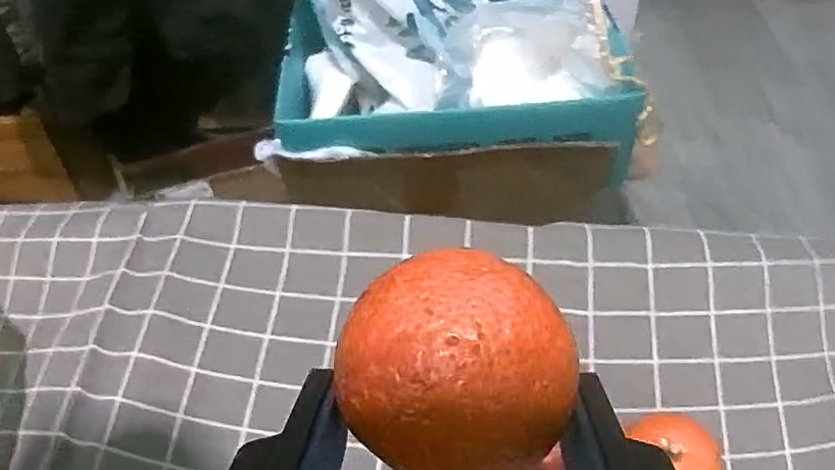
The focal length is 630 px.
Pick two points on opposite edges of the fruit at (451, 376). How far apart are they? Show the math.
Physical span ≈ 4.0 cm
Endpoints: (385, 463), (528, 277)
Apparent span = √((528 − 385)² + (463 − 277)²) = 235 px
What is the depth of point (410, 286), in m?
0.105
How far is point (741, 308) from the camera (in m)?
0.385
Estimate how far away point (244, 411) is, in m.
0.356
